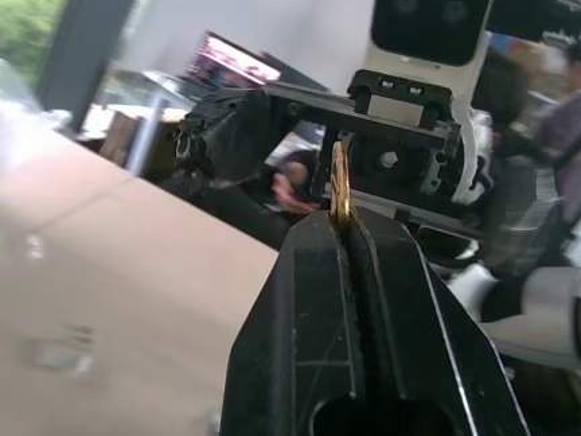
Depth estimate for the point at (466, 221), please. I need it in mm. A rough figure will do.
around 191 millimetres
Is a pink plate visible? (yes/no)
no
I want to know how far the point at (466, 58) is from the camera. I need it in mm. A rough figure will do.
around 180 millimetres
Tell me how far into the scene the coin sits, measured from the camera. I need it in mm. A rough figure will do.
around 107 millimetres
